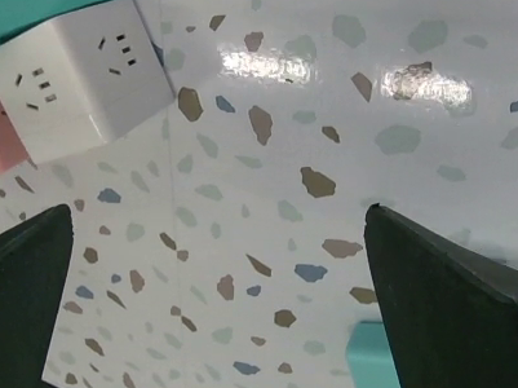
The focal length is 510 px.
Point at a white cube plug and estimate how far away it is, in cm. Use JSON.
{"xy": [78, 80], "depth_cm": 21.9}
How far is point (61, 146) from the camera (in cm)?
23.9
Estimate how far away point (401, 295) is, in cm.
11.9
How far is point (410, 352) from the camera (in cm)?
11.4
